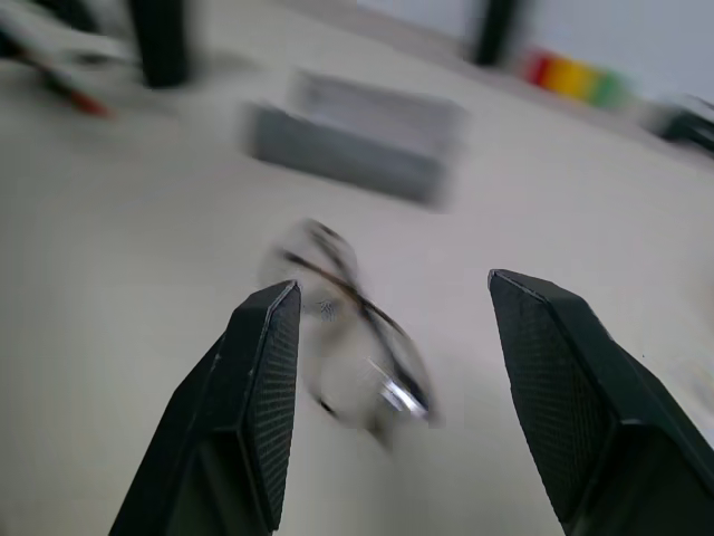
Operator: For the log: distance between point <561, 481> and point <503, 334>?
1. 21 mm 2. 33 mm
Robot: 2
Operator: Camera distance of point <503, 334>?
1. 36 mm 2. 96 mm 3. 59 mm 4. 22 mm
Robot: 2
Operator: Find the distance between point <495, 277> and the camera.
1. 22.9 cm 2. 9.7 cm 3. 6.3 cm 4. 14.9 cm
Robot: 2
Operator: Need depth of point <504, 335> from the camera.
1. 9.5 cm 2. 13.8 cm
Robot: 1
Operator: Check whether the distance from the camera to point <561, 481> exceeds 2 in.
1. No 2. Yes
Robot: 2
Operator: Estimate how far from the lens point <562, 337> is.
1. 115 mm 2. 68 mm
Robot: 2
